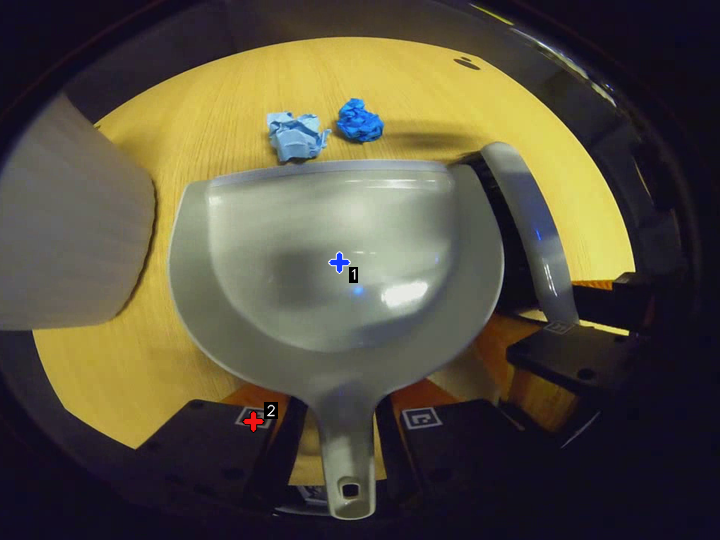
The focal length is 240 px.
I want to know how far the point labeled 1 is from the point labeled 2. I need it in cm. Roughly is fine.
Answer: 10 cm
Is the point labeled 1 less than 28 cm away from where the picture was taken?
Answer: yes
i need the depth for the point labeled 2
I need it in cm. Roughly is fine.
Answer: 6 cm
